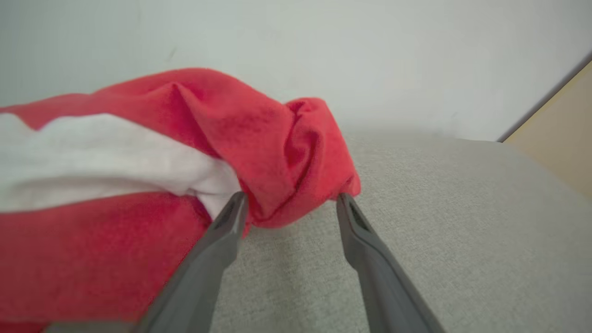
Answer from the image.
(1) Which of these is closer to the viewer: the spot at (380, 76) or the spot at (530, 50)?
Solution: the spot at (380, 76)
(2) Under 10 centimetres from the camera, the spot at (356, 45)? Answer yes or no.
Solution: no
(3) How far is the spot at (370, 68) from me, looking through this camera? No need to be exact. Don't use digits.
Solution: thirty-six centimetres
